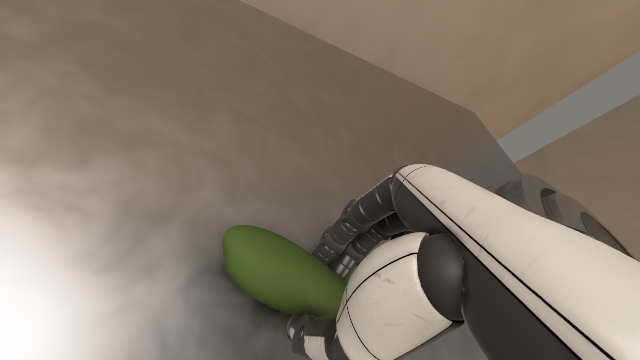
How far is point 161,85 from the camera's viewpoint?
0.266 meters

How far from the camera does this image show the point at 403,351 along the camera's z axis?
101mm

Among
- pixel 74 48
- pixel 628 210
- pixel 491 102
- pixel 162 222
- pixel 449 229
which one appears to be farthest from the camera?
pixel 628 210

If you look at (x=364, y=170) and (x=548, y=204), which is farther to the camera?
(x=548, y=204)

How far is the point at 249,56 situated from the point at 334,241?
319 millimetres

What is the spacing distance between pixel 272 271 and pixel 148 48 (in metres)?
0.289

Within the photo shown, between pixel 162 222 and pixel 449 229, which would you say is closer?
pixel 449 229

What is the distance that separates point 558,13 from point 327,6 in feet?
3.156

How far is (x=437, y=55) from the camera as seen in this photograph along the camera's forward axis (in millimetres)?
957

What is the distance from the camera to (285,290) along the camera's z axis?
0.179 meters

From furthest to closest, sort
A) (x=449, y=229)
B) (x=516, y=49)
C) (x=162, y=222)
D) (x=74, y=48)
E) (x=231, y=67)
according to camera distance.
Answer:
(x=516, y=49), (x=231, y=67), (x=74, y=48), (x=162, y=222), (x=449, y=229)

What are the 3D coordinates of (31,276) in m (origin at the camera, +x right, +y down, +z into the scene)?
(-0.166, 0.056, 0.144)

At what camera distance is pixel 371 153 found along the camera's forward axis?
1.410ft

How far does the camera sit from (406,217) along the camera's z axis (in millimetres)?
133

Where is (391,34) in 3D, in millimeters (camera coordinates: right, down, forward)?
(233, -474, 812)

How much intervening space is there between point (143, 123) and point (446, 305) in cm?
27.1

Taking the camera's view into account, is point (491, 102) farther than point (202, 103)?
Yes

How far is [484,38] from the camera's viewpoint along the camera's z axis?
3.137 ft

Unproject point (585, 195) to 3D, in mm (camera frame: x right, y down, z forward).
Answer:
(2834, 165, 2659)

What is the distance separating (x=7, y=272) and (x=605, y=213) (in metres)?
3.927

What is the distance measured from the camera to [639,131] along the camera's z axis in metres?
2.391

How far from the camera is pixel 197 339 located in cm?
16.9

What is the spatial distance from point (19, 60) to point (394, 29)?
0.860 m
